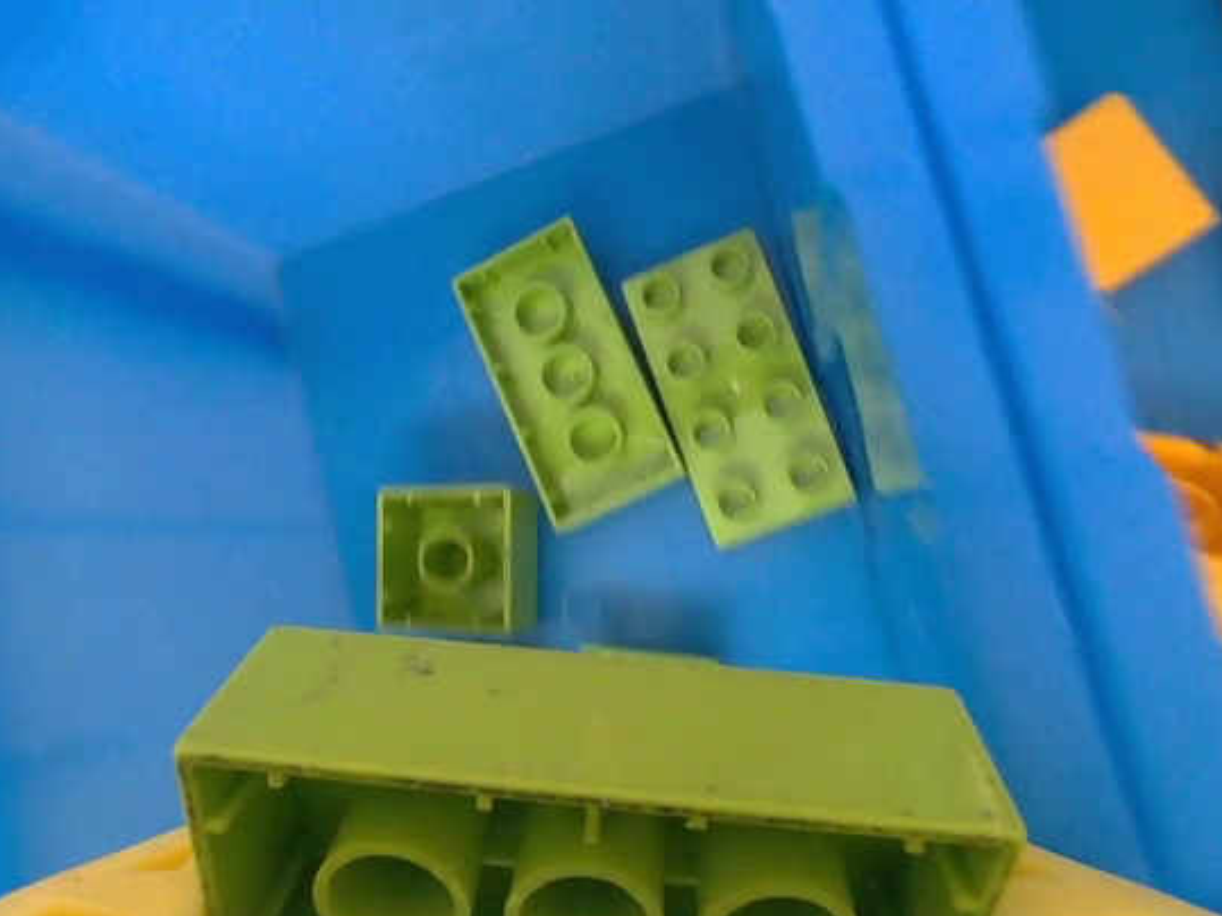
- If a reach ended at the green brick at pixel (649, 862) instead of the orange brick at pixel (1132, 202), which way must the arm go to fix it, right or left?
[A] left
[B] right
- [B] right
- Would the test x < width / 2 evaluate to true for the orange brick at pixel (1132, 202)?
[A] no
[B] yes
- [A] no
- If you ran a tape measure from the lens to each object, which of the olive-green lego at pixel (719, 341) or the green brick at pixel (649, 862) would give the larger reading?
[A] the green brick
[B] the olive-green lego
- [B] the olive-green lego
